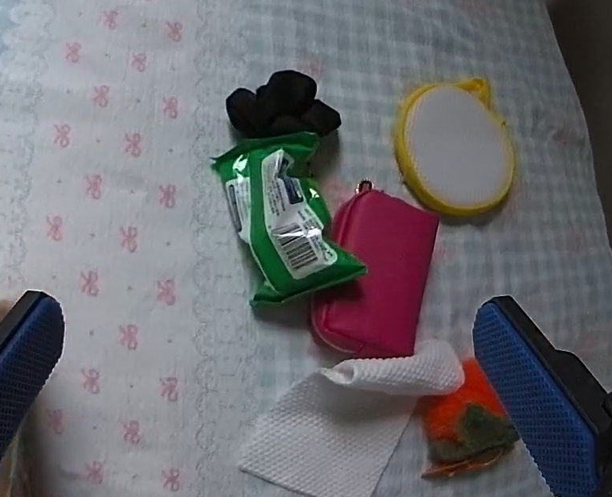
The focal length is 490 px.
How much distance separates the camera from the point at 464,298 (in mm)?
362

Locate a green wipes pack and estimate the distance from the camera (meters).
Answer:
(283, 221), 0.276 meters

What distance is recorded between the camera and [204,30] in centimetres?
32.6

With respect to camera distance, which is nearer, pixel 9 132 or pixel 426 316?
pixel 9 132

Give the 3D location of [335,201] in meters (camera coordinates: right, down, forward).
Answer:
(0.020, -0.033, 0.341)

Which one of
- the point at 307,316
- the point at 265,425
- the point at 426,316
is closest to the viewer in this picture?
the point at 265,425

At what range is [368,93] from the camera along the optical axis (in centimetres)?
36.4

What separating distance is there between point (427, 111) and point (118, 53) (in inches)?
9.16

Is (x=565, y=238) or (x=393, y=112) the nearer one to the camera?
(x=393, y=112)

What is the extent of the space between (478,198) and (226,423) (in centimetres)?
24.3

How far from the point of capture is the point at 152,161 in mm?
302

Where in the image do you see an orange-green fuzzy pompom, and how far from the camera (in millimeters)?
[466,420], 291 millimeters

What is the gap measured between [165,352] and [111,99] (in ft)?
0.554

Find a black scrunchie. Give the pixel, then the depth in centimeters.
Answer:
(283, 102), 29.7 centimeters

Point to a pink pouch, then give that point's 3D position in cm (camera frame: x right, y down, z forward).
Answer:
(378, 277), at (4.5, 1.8, 30.0)

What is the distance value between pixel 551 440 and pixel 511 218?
13.36 inches

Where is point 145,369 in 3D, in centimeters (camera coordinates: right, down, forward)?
(-9.6, 7.7, 28.4)

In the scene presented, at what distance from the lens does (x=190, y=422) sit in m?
0.288

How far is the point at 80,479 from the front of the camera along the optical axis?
0.258 meters

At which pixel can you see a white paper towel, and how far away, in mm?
(335, 432), 314 mm

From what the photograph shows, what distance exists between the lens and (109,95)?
0.296 meters

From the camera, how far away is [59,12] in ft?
0.949
